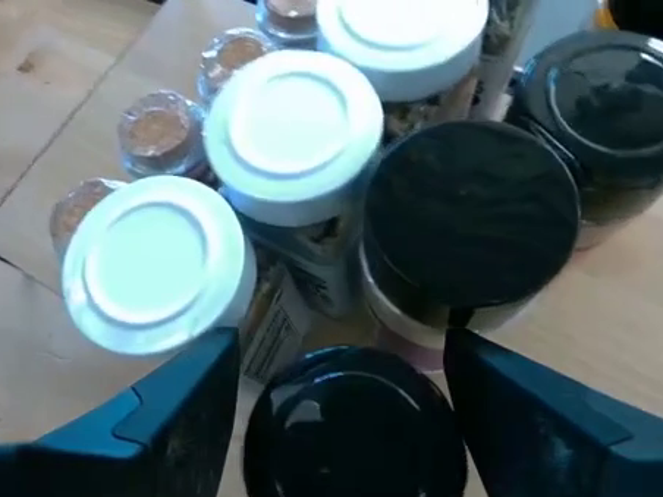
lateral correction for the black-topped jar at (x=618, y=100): right by 63 millimetres
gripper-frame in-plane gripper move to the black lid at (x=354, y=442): right by 0 millimetres and down by 6 millimetres
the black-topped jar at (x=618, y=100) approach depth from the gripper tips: 18 millimetres
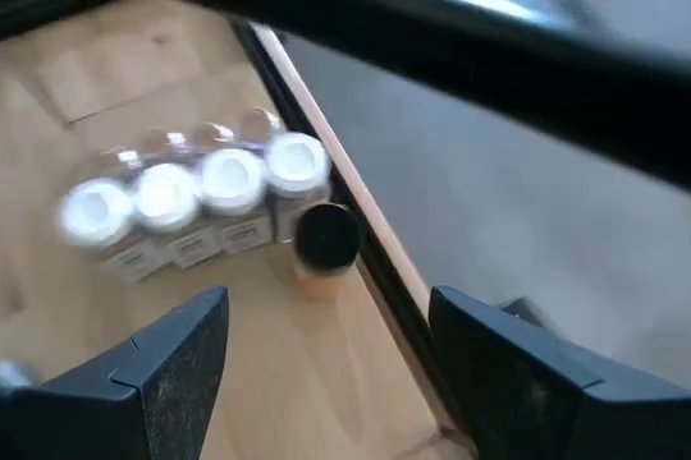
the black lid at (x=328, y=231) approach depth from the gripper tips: 151 millimetres
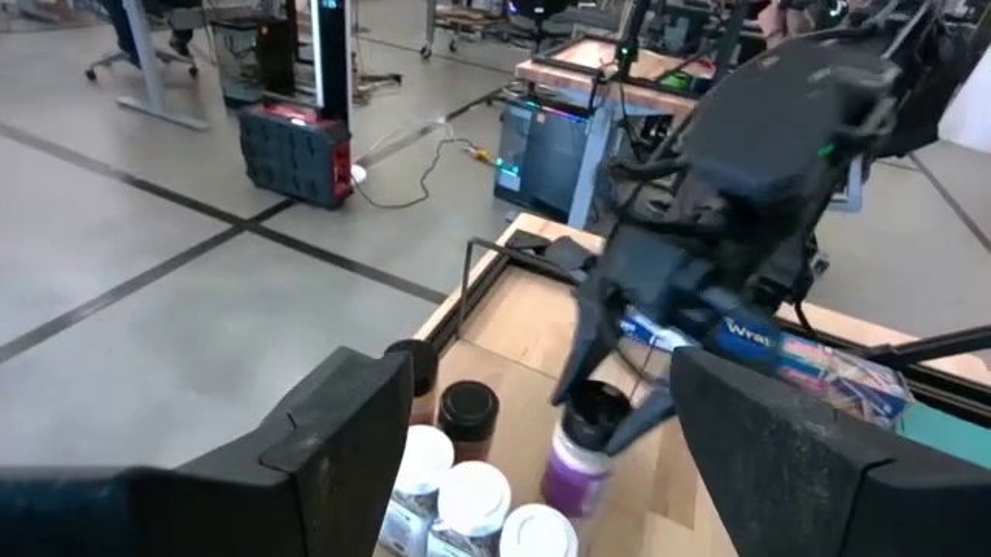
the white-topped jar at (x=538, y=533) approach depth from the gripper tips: 130 millimetres
